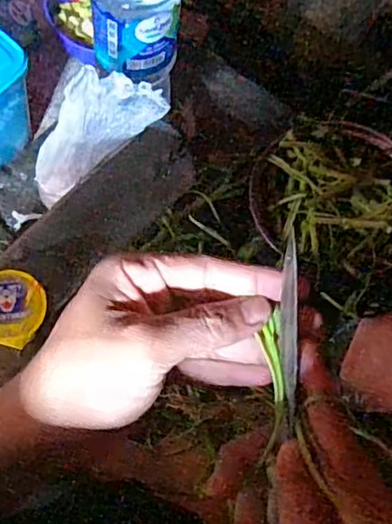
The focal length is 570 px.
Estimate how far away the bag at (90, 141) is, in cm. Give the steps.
Edges: (36, 187), (160, 88)
True size ~ 15.3 cm
Apparent size = sqrt((160 - 36)**2 + (187 - 88)**2) = 159 px
Depth = focal length * true size / apparent size = 570 * 15.3 / 159 = 54.8 cm
